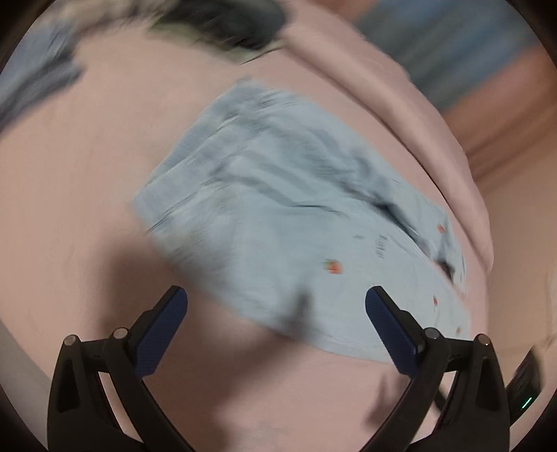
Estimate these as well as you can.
Prompt: Can you tell how far the point at column 204, row 201 is from the camera?
Response: approximately 15.2 cm

Prompt: how far away is the point at column 243, row 361 from the camera in this shot
Response: approximately 13.4 cm

Prompt: Of the two, the point at column 282, row 270 and the point at column 215, row 53, which is closest to the camera?
Response: the point at column 282, row 270

